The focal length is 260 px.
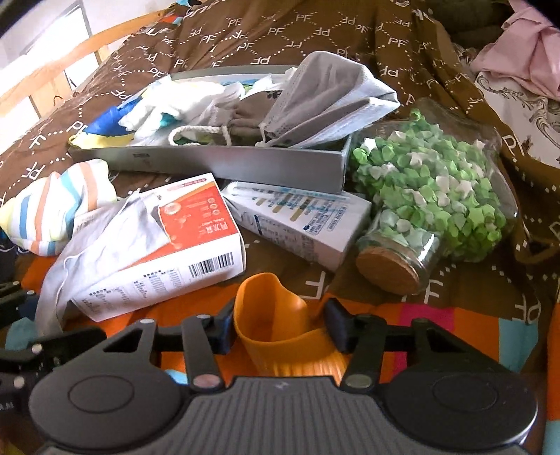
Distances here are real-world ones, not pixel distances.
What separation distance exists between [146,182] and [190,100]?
3.85 inches

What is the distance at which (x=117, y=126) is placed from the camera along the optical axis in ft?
1.00

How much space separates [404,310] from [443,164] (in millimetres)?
113

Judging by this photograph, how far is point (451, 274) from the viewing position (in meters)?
0.17

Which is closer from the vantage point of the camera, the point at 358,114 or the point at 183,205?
the point at 358,114

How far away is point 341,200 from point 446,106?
0.726 ft

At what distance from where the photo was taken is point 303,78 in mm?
170

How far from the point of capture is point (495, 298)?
14.5cm

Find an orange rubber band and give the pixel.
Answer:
(272, 315)

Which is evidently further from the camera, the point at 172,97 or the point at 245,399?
the point at 172,97

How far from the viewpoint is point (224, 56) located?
0.41 m

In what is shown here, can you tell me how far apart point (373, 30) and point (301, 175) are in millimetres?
454

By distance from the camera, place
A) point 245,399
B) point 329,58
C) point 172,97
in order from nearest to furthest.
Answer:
point 245,399
point 329,58
point 172,97

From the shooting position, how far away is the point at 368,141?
18.0cm

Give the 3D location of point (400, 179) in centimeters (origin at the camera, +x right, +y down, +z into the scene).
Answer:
(8.4, -4.6, 16.9)

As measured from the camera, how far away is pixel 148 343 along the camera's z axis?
0.07m

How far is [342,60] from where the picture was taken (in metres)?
0.14

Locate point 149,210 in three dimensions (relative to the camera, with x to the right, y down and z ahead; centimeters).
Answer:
(-9.5, -2.3, 16.6)
